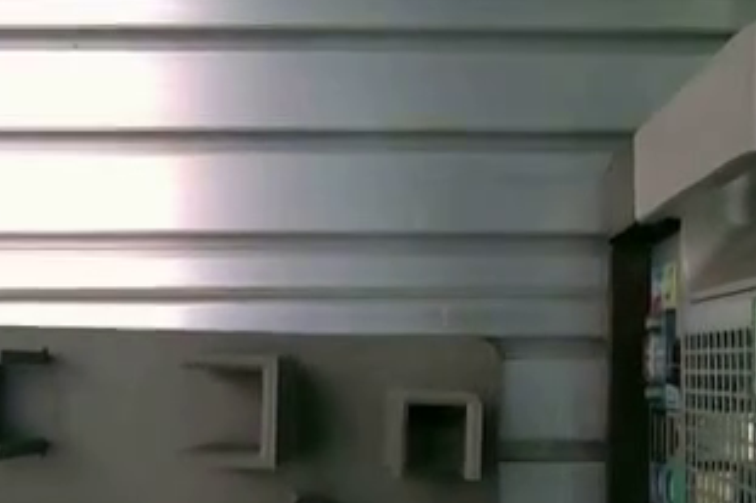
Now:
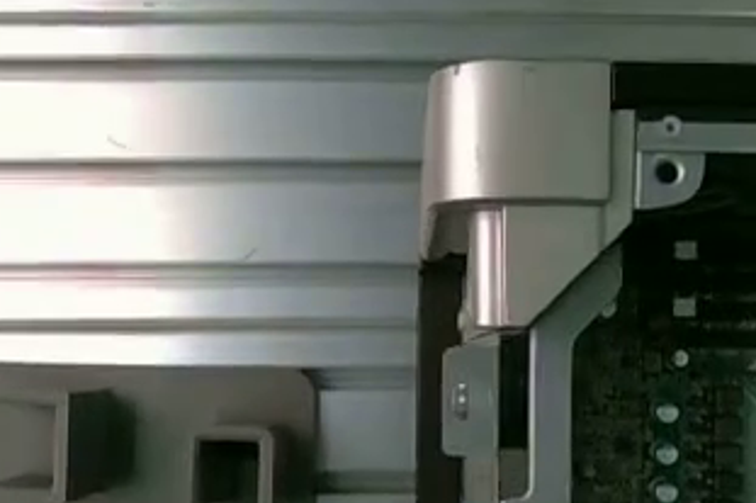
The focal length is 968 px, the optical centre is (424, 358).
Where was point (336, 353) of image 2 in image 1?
[519, 322]
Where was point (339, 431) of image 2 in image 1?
[521, 400]
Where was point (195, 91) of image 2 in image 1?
[371, 61]
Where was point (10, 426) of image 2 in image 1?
[197, 394]
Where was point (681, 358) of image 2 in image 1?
out of view
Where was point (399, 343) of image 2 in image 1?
[583, 312]
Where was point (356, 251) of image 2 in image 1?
[538, 220]
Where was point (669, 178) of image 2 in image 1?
out of view
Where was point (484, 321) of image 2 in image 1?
out of view
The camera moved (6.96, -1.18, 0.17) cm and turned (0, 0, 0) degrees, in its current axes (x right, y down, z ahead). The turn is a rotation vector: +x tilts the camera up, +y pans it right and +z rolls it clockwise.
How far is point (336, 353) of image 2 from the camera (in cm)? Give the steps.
Same point in image 1: (519, 322)
Lens distortion: small
Corrected for the turn = (519, 322) rotated by (0, 0, 0) degrees = (519, 322)
Shift in x = 519 − 336 = 183 px
Pixels from centre = 519 − 424 = 95 px
Depth = (focal length × move right − pixels from centre × move ahead) / shift = (968 × 6.96 − 95 × 0.17) / 183 = (6737.28 − 16.15) / 183 = 6721.13 / 183 = 36.7 cm
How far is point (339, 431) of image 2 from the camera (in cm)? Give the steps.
Same point in image 1: (521, 400)
Lens distortion: small
Corrected for the turn = (521, 400) rotated by (0, 0, 0) degrees = (521, 400)
Shift in x = 521 − 339 = 182 px
Pixels from centre = 521 − 424 = 97 px
Depth = (focal length × move right − pixels from centre × move ahead) / shift = (968 × 6.96 − 97 × 0.17) / 182 = (6737.28 − 16.49) / 182 = 6720.79 / 182 = 36.9 cm
